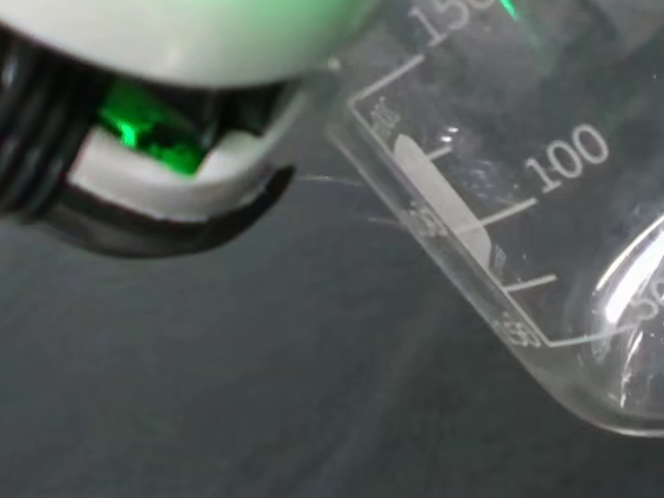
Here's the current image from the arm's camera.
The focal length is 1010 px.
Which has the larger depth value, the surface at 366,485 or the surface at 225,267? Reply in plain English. The more distant is the surface at 225,267.
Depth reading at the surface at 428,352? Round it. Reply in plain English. Close to 22cm.
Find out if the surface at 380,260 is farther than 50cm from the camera no
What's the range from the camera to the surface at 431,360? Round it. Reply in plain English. 22cm.
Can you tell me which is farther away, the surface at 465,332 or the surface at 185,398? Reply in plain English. That's the surface at 185,398.
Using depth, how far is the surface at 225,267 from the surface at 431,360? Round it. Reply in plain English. 12cm
